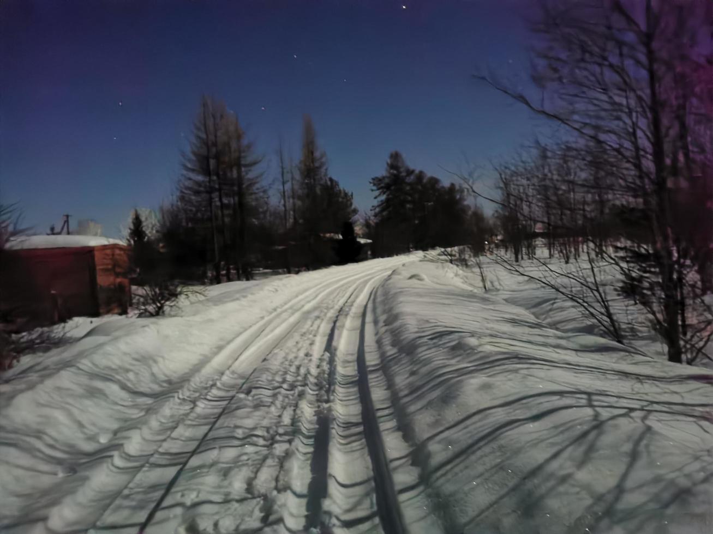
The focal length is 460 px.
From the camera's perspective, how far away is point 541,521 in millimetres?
2729

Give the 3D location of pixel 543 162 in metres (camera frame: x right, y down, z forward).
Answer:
(2.91, -1.64, 7.14)

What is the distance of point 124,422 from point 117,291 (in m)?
15.8

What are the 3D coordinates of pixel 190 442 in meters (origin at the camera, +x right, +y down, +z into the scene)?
(-1.63, 1.73, 4.50)

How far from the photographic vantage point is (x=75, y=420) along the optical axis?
16.4ft

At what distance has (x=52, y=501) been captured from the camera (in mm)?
3488

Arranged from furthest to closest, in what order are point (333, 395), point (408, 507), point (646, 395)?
point (333, 395) → point (646, 395) → point (408, 507)

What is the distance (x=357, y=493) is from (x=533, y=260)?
9812mm

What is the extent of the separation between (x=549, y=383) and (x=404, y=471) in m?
2.01

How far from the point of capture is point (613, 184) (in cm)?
657

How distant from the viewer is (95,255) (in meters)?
18.8

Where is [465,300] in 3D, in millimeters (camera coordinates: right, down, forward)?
(3374, 1043, 14227)

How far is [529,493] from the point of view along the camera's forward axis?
9.81 ft

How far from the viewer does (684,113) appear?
227 inches

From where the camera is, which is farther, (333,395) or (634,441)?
(333,395)

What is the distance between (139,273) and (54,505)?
547 inches

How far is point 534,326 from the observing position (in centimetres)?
977

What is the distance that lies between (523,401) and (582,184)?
397 centimetres

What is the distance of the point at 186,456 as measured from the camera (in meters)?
4.16

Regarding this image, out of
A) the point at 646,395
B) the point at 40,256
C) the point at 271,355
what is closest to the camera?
the point at 646,395

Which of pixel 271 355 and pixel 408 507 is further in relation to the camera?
pixel 271 355

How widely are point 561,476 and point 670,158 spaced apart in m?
4.93

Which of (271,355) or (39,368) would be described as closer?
(39,368)
